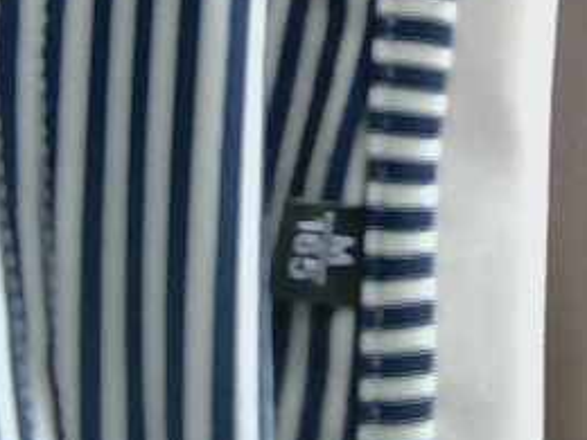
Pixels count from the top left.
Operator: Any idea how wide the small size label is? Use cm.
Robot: 1.2 centimetres
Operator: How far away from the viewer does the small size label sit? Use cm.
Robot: 14.7 centimetres
